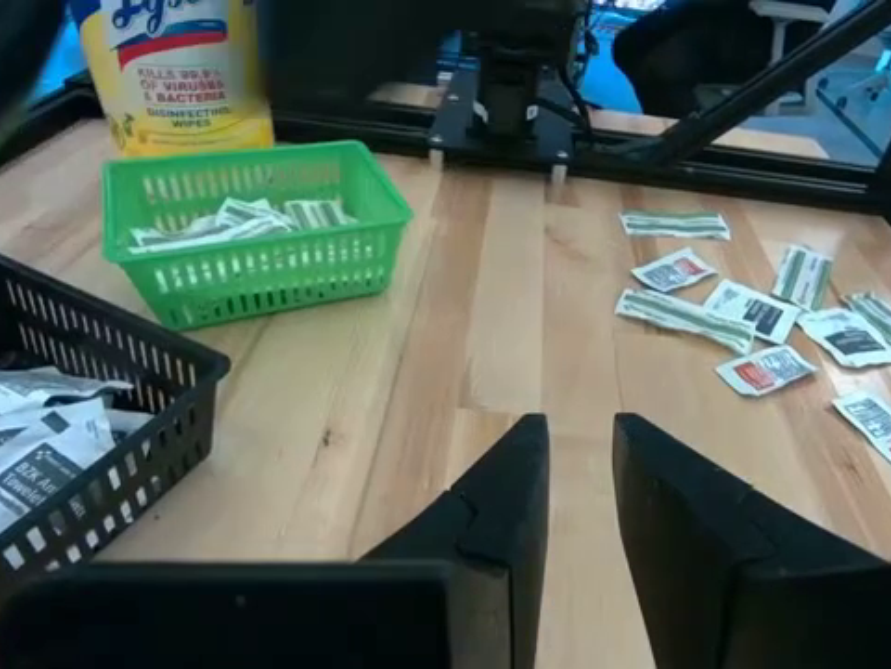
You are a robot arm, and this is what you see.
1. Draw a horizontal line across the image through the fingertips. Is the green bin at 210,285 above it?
yes
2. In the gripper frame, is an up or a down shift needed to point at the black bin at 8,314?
down
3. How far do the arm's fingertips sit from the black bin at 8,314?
32.2 centimeters
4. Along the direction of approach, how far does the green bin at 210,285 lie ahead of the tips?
21.2 centimeters
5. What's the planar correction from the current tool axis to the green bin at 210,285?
18.0 centimeters left; 2.6 centimeters down
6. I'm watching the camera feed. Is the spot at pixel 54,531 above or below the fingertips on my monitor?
below
